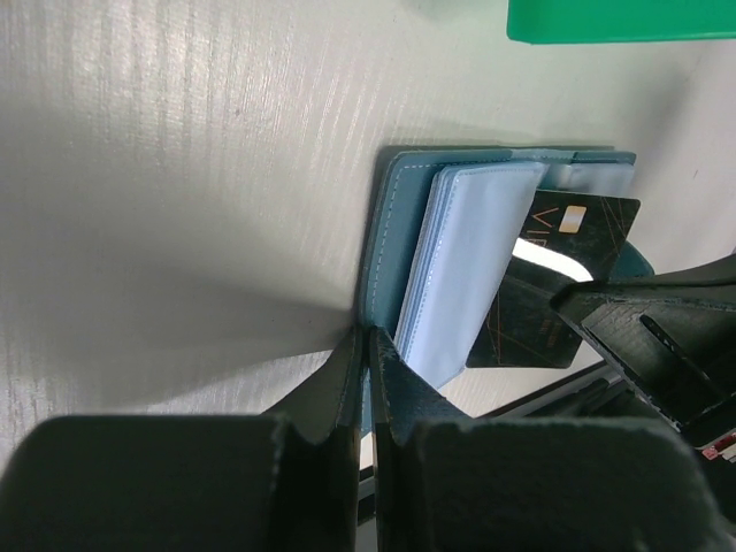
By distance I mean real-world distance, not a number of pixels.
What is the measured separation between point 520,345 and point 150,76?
6.95 inches

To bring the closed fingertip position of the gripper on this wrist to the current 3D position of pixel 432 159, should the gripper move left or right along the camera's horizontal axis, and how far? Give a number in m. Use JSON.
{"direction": "right", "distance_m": 0.019}

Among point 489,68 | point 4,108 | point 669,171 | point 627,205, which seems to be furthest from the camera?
point 669,171

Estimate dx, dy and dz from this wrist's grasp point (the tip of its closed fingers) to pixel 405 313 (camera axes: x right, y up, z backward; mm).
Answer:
(13, 7, -1)

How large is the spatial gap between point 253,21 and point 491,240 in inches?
4.11

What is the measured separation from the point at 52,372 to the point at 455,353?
137 mm

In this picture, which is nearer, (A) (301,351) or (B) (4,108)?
(B) (4,108)

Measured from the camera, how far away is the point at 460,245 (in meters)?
0.15

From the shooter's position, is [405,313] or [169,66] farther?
[405,313]

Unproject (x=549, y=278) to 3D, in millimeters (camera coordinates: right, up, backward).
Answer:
(75, 2, -191)

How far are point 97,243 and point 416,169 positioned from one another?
8.0cm

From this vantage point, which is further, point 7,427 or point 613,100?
point 613,100

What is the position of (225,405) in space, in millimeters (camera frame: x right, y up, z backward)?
(-41, -34, -126)

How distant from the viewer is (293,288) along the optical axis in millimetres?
123

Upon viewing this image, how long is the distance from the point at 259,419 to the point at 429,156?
0.346ft

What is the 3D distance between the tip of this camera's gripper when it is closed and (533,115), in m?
0.10

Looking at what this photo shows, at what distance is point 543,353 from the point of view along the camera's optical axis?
0.694ft

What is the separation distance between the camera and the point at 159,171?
8.6cm

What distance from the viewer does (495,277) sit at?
0.17 meters

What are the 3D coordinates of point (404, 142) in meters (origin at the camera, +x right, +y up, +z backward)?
(0.009, 0.039, -0.124)

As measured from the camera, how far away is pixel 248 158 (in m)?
0.10

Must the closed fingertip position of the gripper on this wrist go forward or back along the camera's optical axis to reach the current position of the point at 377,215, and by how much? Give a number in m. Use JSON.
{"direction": "back", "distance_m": 0.023}

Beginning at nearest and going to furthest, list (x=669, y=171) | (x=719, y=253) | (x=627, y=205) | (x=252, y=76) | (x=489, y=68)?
(x=252, y=76) < (x=489, y=68) < (x=627, y=205) < (x=669, y=171) < (x=719, y=253)

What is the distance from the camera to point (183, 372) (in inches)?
4.39

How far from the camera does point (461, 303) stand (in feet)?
0.54

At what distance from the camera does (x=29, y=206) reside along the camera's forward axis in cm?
7.5

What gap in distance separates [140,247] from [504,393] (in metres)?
0.25
